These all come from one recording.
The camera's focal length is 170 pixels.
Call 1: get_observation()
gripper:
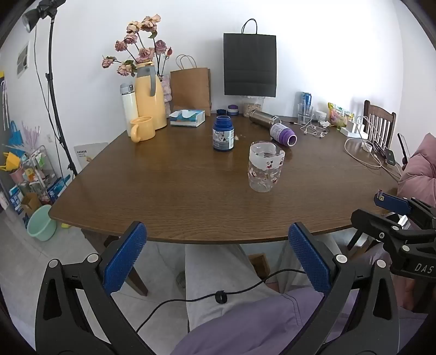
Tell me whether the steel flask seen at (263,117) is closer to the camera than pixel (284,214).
nope
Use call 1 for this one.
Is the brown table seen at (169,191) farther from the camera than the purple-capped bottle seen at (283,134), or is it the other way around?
purple-capped bottle
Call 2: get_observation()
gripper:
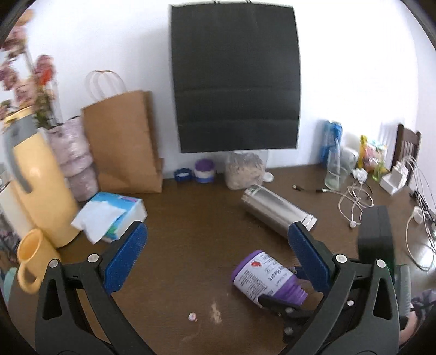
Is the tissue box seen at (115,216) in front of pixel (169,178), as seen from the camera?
yep
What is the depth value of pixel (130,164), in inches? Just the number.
15.2
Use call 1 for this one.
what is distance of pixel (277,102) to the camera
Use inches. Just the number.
33.8
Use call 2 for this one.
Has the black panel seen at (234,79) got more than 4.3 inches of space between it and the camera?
yep
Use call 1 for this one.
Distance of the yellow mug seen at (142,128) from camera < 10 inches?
nope
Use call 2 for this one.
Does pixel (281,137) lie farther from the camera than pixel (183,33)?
yep
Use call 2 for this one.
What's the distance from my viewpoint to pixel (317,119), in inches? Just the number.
17.9
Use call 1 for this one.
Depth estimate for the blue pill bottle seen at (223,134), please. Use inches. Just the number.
18.3
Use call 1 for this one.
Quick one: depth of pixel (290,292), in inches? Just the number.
8.4
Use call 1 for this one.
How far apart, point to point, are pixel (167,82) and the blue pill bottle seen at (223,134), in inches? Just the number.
20.6
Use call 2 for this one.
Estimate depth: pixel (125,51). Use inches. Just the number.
11.5
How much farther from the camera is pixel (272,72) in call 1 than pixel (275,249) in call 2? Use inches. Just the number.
15.1
